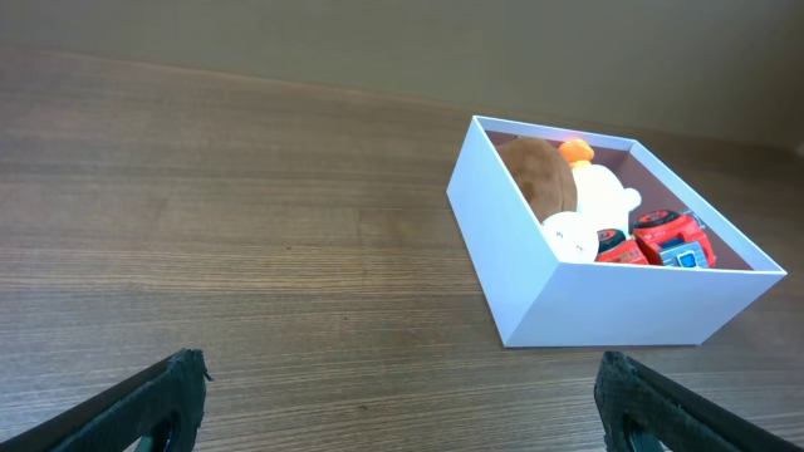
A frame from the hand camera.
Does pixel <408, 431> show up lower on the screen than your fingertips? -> Yes.
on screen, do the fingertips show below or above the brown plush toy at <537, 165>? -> In the picture, the fingertips are below the brown plush toy at <537, 165>.
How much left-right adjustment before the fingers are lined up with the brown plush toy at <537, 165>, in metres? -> About 0.111 metres right.
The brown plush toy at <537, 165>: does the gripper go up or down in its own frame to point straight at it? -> Go down.
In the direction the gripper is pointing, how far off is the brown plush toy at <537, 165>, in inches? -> The brown plush toy at <537, 165>: 10.0 inches.
